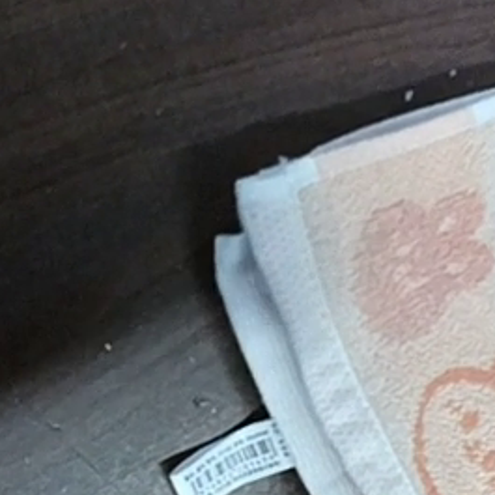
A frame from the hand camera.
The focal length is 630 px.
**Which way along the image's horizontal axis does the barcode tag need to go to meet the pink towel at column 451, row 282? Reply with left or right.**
Right.

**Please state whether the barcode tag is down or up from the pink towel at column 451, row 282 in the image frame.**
Down.

